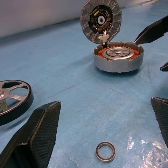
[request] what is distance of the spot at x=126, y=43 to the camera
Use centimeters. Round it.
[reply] 28 cm
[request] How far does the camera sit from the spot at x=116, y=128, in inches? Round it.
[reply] 6 in
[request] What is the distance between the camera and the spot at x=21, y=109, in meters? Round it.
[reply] 0.18 m
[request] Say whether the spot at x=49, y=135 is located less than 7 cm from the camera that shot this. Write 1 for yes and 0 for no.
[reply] 0
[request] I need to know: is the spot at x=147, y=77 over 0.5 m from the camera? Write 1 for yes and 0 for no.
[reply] 0
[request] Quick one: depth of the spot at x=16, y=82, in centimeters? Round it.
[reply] 23 cm
